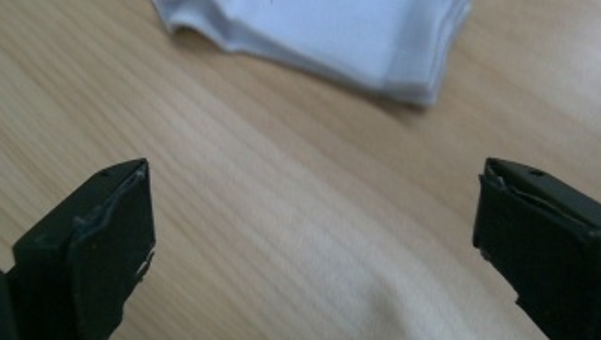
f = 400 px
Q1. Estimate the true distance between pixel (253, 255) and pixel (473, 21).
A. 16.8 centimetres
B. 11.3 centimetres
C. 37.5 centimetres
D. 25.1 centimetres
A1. A

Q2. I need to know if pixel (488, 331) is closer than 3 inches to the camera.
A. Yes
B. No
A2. B

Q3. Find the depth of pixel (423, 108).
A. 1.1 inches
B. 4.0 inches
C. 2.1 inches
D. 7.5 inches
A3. D

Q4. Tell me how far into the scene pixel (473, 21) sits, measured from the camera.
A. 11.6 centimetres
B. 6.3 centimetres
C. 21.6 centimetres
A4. C

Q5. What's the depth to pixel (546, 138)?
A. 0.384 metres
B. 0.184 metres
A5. B

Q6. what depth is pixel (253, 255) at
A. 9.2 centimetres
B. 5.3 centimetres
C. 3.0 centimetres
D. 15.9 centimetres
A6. D

